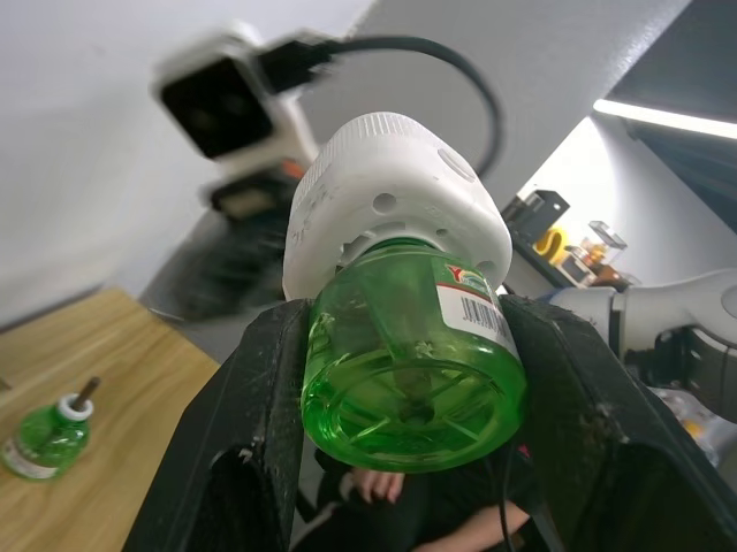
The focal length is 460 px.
What is the distance between the camera and the heater at x=392, y=190? (Unit: mm) No need to be exact. Leave out the unit.
106
I'd like the distance from the camera to the green bottle at x=408, y=368. (Unit: mm) No need to be exact. Leave out the unit.
75
Which of these two is further from the camera: the spot at x=82, y=373, the spot at x=427, y=349?
spot at x=82, y=373
camera to the spot at x=1, y=372 distance pls
(Unit: mm) No need to be exact. Leave out the unit.
370
Answer this for the image: the spot at x=248, y=346 closer to the camera than the spot at x=455, y=232?
Yes
